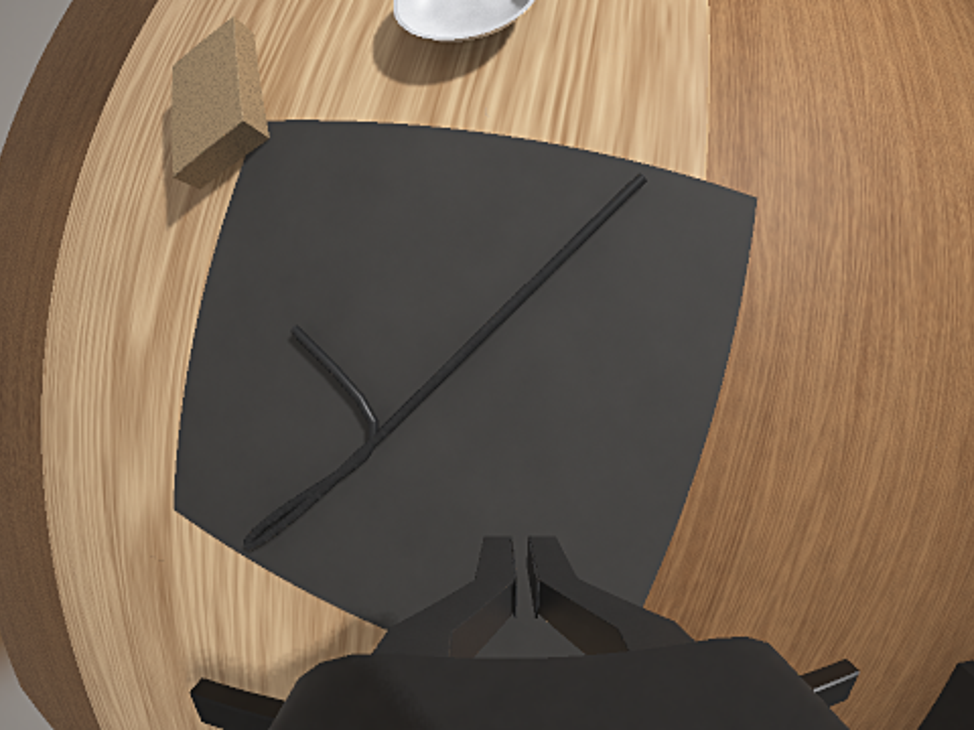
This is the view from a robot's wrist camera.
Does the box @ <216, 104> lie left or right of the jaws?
Going by the photo, left.

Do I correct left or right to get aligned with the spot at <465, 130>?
Left, as far as I can tell.

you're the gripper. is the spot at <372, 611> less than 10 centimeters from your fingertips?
No

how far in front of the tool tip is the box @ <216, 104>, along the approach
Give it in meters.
0.129 meters ahead.

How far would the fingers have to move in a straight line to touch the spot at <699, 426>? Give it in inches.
5.4 inches in a straight line.

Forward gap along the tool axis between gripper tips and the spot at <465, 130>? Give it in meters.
Close to 0.121 meters.

